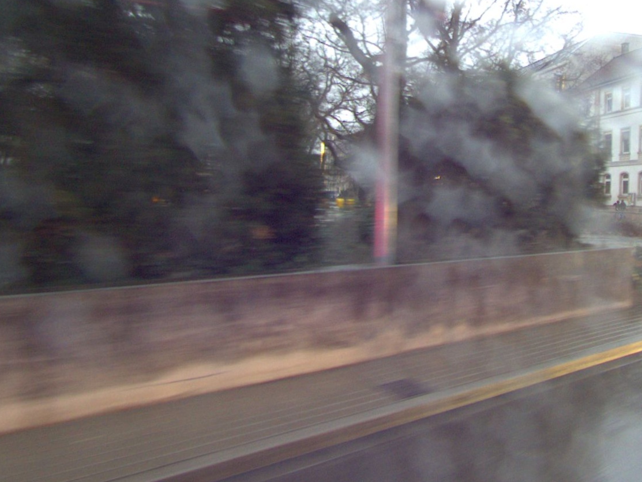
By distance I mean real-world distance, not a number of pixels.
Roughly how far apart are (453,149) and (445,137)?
0.24 metres

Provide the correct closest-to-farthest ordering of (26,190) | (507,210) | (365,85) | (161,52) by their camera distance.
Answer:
(26,190), (161,52), (507,210), (365,85)

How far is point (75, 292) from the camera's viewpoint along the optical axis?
5.75 m

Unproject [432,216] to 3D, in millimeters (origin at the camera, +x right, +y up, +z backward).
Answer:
(1554, 332, -7829)

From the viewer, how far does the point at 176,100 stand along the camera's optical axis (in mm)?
5839

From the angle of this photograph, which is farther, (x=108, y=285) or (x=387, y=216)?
(x=387, y=216)

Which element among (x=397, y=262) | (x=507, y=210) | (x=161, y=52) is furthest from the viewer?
(x=507, y=210)

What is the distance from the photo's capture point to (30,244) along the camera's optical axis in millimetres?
5683

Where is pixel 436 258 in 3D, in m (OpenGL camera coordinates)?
(1.42, -0.21, -6.91)

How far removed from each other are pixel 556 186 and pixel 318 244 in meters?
3.69

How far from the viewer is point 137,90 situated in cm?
567

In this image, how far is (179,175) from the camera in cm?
595

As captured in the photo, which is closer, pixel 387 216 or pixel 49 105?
pixel 49 105

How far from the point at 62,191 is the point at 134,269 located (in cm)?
100

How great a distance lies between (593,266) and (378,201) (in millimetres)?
3717

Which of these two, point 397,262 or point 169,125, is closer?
point 169,125

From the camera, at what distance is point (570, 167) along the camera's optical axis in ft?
26.8

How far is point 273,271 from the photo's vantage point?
6.58 m

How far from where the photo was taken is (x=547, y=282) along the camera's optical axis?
6484 millimetres

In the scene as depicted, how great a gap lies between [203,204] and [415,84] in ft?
12.8

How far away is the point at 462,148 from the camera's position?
780 centimetres

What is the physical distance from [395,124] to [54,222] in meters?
4.72

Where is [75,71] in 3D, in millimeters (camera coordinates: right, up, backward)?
(-2513, 1704, -6215)
